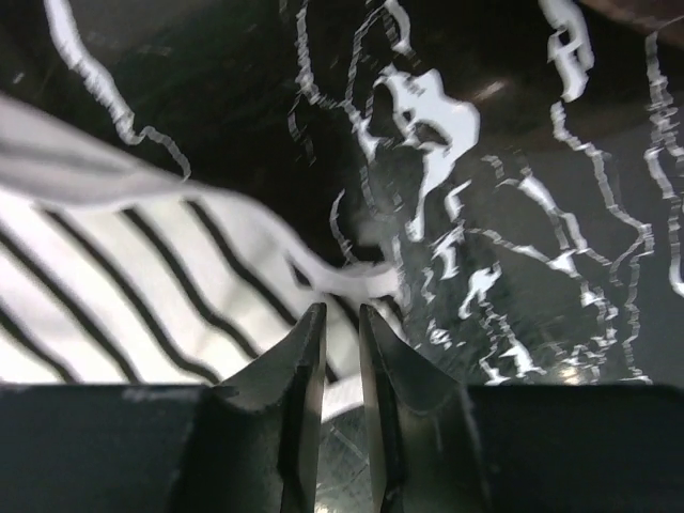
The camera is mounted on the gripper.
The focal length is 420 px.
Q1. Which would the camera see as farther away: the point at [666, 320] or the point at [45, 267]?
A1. The point at [666, 320].

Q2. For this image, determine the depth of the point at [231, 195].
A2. ~13.9 cm.

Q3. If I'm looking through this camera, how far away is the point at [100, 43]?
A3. ~12.3 cm.

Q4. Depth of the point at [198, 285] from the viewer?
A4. ~14.5 cm.

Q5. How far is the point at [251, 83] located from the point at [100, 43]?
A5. ~4.5 cm.

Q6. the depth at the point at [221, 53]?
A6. ~12.8 cm.

